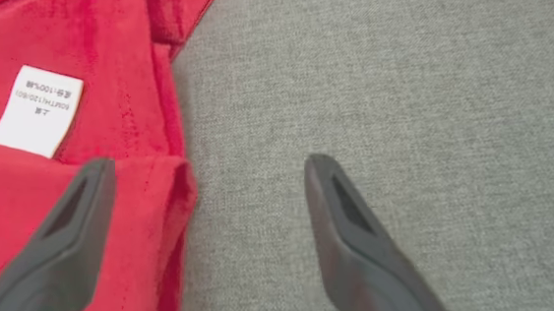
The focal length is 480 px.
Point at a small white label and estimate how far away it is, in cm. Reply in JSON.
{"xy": [34, 122], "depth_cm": 18.0}
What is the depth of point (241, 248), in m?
0.152
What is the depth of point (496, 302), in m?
0.130
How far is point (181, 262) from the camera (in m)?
0.149
